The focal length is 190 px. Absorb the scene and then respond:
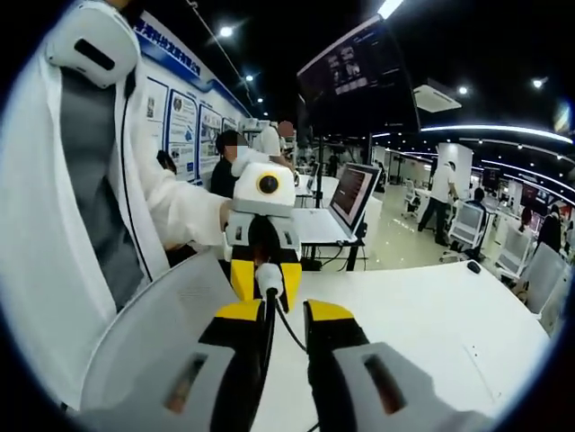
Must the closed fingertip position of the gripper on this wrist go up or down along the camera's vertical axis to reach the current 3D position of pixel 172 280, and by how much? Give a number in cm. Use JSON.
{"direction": "down", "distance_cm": 3.9}

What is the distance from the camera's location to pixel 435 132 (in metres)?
4.083

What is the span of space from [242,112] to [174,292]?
16.551ft

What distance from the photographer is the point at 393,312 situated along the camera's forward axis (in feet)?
1.484

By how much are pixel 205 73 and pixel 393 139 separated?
548.7 cm

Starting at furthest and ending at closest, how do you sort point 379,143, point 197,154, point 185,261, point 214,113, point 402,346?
point 379,143 → point 214,113 → point 197,154 → point 402,346 → point 185,261

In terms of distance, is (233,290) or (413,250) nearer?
(233,290)

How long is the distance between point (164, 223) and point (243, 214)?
0.606ft

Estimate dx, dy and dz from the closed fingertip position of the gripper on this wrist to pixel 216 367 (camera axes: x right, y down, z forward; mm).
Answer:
(-28, -9, -78)

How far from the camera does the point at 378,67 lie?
362 millimetres

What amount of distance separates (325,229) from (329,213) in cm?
17.7

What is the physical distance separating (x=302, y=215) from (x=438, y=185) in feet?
11.076

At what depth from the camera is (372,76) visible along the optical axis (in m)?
0.399

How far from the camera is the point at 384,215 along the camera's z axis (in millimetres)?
4182

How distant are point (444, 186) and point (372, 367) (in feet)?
12.578

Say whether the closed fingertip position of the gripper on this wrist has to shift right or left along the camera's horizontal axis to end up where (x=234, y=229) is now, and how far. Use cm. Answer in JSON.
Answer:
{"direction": "left", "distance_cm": 6.2}

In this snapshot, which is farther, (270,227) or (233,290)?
(233,290)

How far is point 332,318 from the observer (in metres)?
0.084

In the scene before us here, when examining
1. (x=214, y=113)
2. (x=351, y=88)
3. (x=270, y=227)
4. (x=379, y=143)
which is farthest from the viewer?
(x=379, y=143)

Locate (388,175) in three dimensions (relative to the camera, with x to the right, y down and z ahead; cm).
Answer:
(323.4, -132.5, 531.1)

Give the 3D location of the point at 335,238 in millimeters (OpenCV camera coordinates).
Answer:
(160, 70, 608)

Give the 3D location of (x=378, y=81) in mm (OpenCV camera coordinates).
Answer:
(262, -386, 392)

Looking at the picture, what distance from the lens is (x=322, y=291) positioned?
0.566m

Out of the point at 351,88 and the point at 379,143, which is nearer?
the point at 351,88

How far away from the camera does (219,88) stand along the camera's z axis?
9.043ft

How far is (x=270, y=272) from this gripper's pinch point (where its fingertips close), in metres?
0.035

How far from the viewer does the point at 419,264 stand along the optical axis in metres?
2.085
